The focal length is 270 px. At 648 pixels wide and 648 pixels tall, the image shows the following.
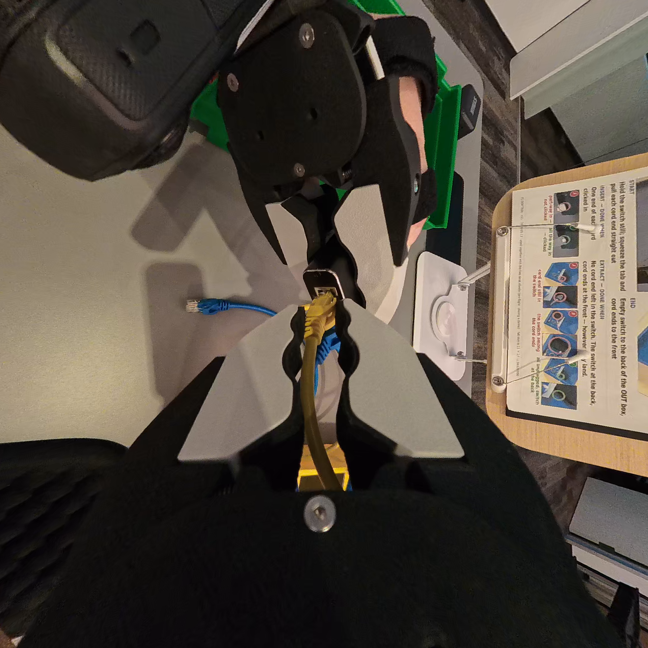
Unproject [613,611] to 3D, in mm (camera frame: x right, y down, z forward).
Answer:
(1576, 1565, 1481)

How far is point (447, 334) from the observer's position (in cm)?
50.0

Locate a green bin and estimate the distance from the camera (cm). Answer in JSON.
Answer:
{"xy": [441, 147], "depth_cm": 37.5}

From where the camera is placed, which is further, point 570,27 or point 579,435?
point 570,27

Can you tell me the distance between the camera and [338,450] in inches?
12.47

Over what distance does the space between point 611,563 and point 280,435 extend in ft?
14.502

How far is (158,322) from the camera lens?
0.827 feet

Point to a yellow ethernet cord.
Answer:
[308, 403]

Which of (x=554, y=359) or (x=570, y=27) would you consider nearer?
(x=554, y=359)

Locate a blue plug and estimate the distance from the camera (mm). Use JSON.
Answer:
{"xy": [207, 305], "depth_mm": 267}

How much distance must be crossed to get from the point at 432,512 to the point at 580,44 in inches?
144.19

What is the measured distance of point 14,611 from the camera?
7.20 inches

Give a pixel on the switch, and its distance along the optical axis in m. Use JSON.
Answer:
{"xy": [324, 284], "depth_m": 0.147}

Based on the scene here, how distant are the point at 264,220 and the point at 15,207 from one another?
0.656ft

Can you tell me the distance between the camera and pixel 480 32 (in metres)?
2.226

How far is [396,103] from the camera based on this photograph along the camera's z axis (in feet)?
0.321

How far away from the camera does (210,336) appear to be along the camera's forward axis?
10.93 inches

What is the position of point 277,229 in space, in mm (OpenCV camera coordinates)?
(-27, -56, 161)

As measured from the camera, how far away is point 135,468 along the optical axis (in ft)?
0.201

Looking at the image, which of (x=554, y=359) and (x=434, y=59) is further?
(x=554, y=359)

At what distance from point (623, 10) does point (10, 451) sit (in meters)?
3.774

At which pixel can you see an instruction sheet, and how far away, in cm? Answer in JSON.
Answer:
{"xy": [578, 298], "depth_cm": 31.3}
